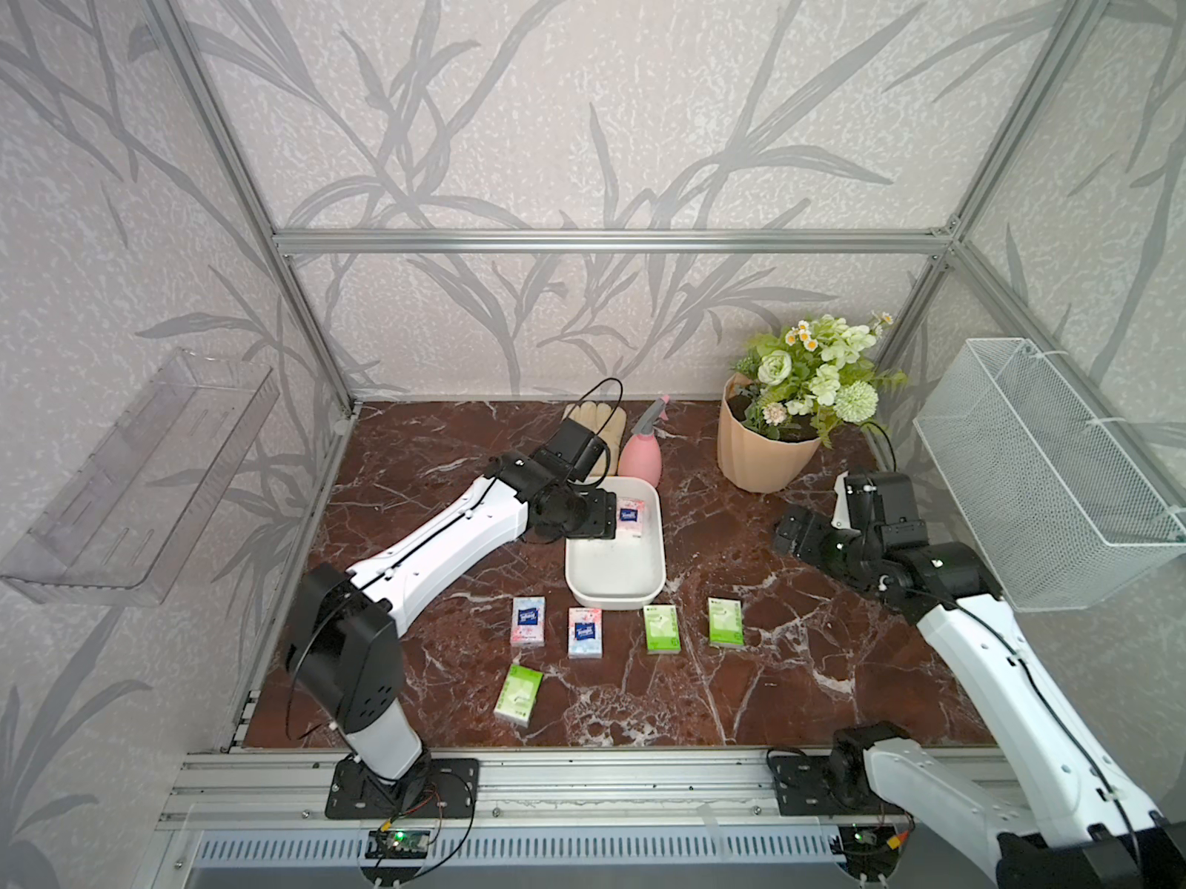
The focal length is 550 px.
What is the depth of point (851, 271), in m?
1.04
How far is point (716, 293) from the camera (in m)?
1.07
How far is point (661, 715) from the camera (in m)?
0.81
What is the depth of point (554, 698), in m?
0.83
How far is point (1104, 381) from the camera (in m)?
0.71
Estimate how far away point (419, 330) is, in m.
1.13
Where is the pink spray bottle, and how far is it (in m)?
(640, 452), 0.989 m
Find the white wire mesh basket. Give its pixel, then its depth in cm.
(1057, 506), 63.2 cm
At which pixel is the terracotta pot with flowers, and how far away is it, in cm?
(794, 388), 87.5 cm
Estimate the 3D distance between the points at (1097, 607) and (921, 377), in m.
0.52
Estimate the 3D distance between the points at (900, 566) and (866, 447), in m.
0.70
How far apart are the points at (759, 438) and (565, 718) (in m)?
0.55
